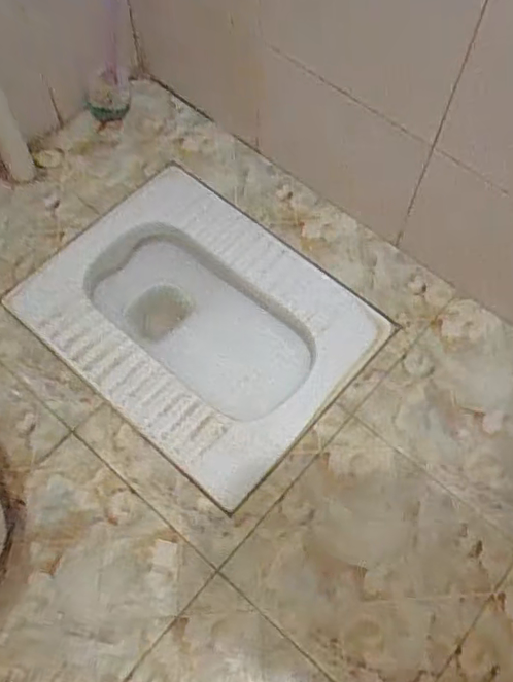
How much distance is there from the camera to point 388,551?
81.1cm

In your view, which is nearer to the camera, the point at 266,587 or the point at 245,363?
the point at 266,587

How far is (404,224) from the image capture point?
40.37 inches

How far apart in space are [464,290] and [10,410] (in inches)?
30.15

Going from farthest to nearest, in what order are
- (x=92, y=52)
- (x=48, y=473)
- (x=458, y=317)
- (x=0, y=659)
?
(x=92, y=52) → (x=458, y=317) → (x=48, y=473) → (x=0, y=659)

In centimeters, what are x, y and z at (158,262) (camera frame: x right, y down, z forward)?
(-18.6, -14.8, 113.2)

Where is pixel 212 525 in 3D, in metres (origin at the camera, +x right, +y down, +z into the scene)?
(-0.062, 0.261, 0.835)

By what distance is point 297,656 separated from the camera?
2.491ft

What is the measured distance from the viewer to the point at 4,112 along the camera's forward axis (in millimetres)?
995

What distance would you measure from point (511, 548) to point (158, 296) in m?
0.75

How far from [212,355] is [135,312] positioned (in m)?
0.23

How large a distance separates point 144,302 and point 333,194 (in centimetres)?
41.8

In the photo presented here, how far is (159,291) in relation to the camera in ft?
3.82

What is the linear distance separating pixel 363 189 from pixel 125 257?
0.45 m

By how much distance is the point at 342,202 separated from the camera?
1046 mm

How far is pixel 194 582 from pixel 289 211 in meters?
0.65

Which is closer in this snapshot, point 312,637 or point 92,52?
point 312,637

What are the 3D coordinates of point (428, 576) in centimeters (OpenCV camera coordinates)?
(23.3, 32.1, 79.7)

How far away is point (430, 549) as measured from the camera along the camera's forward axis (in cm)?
81.2

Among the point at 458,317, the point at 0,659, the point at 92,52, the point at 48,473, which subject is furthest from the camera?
the point at 92,52

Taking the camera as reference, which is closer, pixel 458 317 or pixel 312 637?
pixel 312 637

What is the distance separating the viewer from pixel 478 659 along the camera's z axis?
0.74m

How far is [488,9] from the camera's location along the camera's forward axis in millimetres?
645
